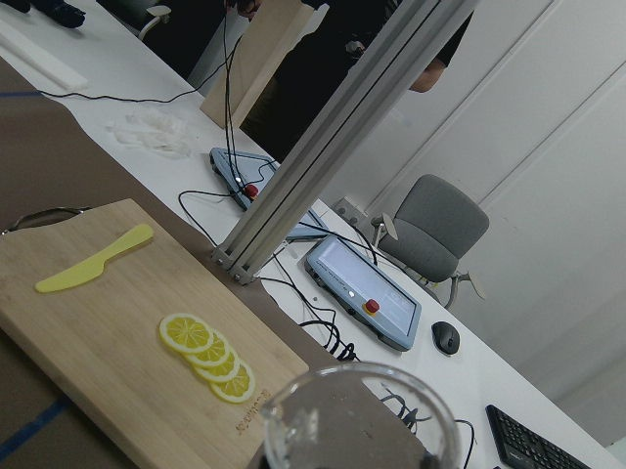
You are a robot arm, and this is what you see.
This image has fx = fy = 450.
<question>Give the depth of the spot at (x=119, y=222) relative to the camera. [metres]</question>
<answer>About 0.558 m.</answer>
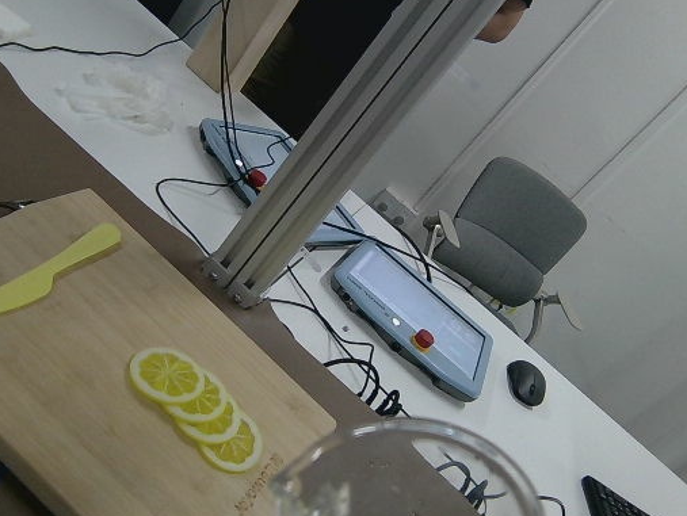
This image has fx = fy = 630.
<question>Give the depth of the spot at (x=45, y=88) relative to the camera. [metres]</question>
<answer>About 0.900 m.</answer>
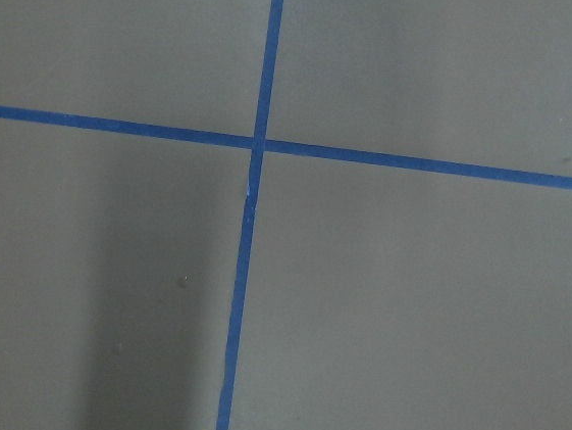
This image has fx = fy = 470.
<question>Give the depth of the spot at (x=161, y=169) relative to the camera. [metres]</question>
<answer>About 0.389 m.</answer>
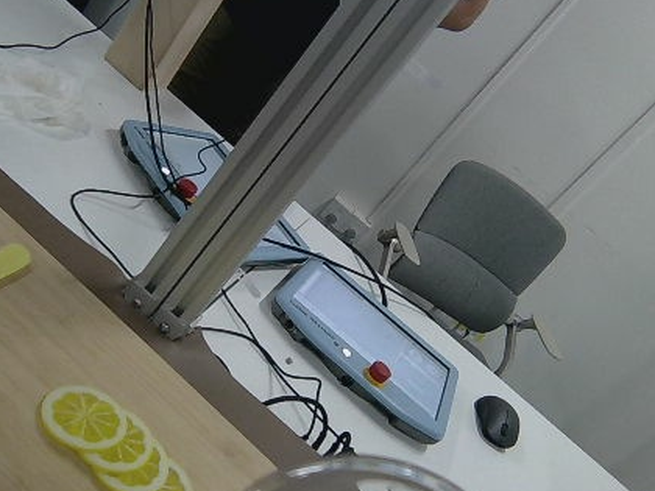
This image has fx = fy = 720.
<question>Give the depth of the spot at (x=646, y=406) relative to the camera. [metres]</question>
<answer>About 2.544 m.</answer>
